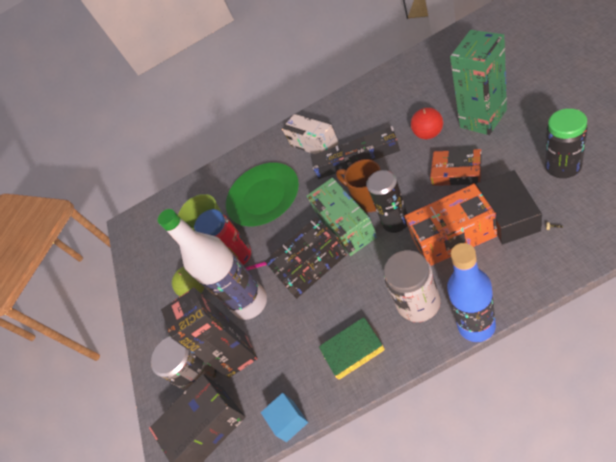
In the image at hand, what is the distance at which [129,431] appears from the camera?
5.543 feet

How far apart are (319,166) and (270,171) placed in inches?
5.38

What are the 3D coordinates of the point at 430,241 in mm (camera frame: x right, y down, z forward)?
(208, 17, 850)

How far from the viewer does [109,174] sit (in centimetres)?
252.8

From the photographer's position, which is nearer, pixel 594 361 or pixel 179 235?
pixel 179 235

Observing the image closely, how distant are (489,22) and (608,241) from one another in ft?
2.129

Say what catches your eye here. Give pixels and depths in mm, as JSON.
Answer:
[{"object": "can", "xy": [179, 364], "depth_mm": 843}, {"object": "plate", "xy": [262, 194], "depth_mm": 1145}, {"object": "box", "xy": [306, 257], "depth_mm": 922}]

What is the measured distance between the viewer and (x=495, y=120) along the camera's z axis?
101.8 cm

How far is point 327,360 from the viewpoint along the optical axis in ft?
2.786

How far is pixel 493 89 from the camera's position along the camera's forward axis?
95.4cm

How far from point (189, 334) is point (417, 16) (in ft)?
6.903

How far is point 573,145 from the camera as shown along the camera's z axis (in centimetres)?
83.9

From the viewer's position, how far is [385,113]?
1.161m

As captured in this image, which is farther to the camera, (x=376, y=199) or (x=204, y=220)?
(x=204, y=220)

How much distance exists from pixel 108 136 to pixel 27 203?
1.007m

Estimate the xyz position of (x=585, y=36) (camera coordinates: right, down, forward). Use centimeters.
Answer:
(59.9, -42.1, 108.5)

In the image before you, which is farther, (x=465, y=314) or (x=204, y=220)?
(x=204, y=220)

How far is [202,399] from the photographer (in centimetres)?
83.5
